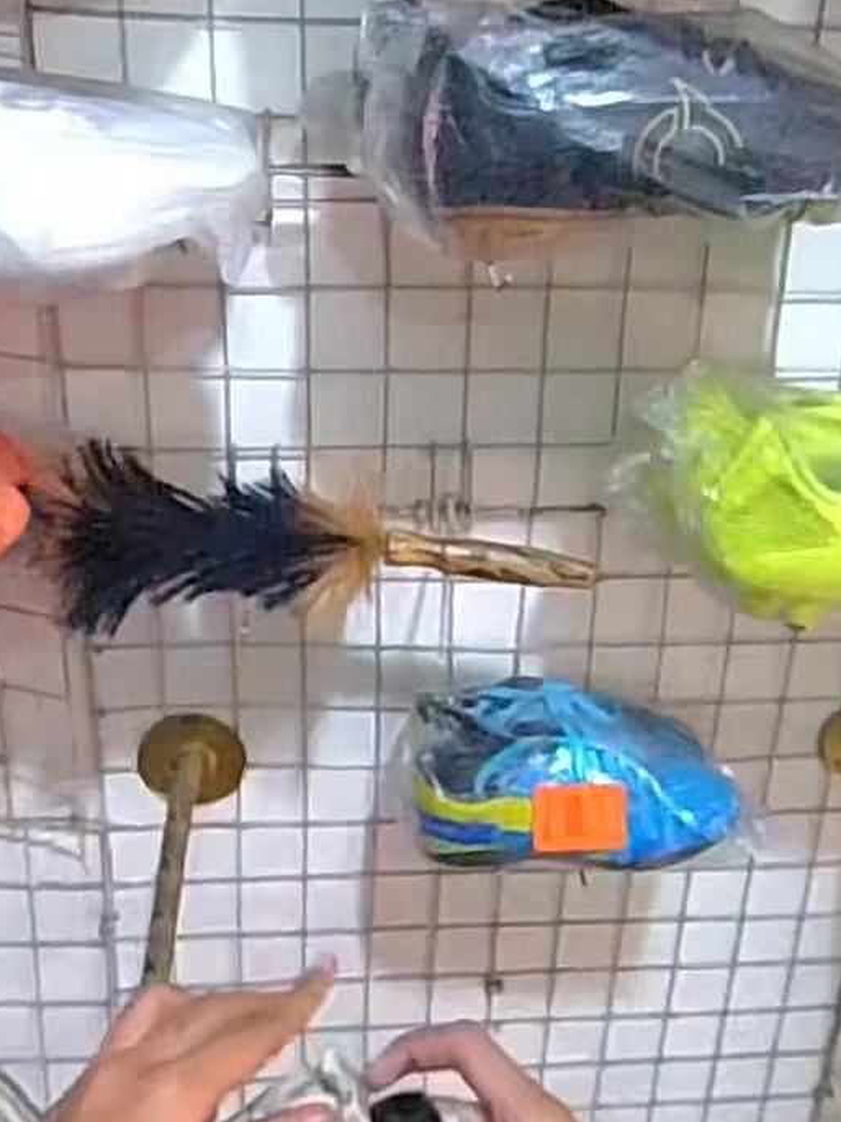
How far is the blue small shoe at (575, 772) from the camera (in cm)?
74.2
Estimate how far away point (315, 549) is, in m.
0.63
